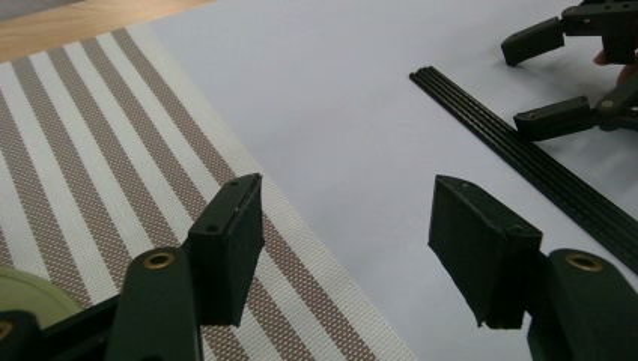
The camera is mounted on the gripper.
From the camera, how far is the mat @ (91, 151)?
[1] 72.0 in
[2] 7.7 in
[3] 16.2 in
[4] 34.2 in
2
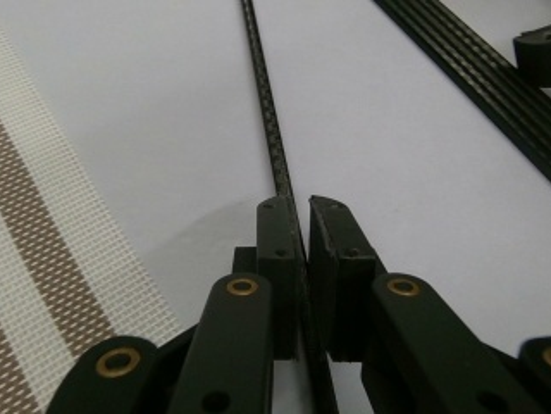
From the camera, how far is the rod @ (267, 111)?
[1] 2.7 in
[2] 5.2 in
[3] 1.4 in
2
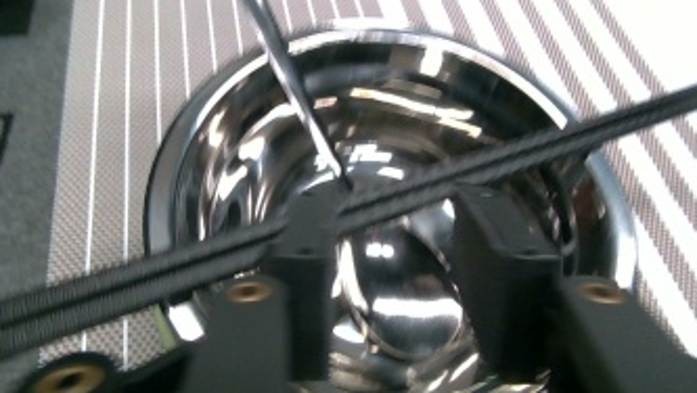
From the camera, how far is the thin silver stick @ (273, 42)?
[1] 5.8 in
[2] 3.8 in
1
